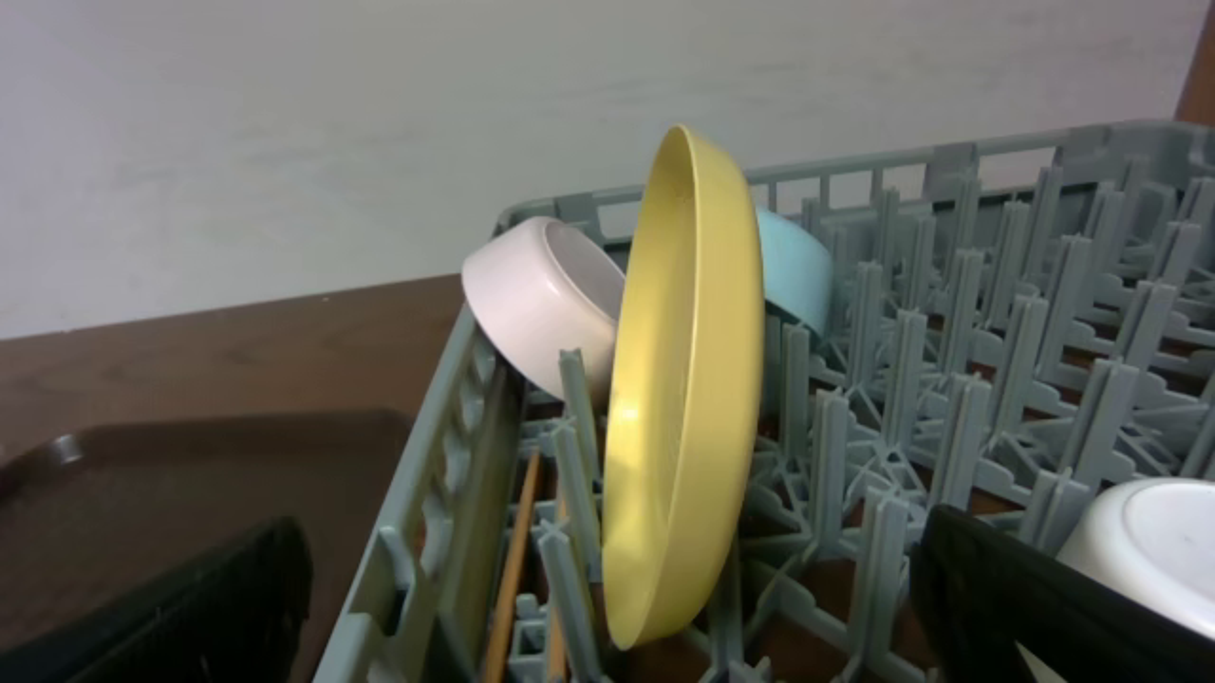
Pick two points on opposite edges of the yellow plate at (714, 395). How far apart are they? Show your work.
Actual size ≈ 14.2 cm
Edges: (658, 636), (713, 144)
Size in pixels = √((713 − 658)² + (636 − 144)²) = 495 px
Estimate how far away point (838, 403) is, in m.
0.237
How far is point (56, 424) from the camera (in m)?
0.481
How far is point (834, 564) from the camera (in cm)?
27.1
